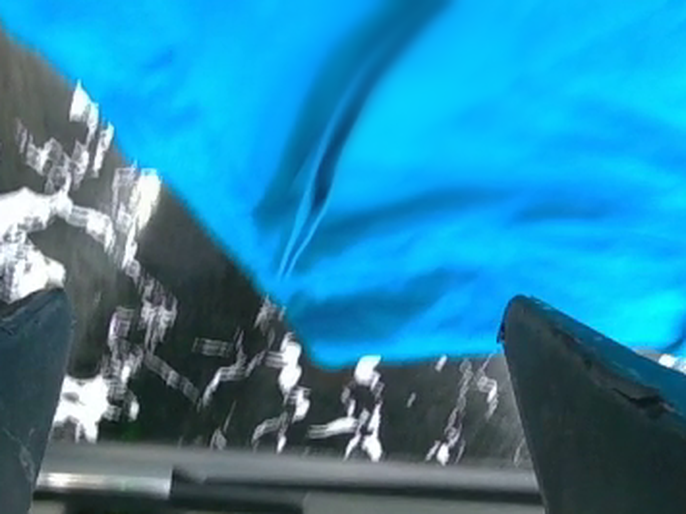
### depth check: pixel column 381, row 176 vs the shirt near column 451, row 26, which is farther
pixel column 381, row 176

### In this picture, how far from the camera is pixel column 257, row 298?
29.1 centimetres

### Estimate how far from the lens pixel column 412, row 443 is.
37.3 centimetres

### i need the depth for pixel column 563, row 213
25.4 centimetres

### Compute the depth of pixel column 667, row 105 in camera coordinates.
22.4 centimetres

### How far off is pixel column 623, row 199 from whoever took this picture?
25.1 centimetres

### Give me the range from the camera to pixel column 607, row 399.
10.3 centimetres

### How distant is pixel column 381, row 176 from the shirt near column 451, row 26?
5.5 centimetres

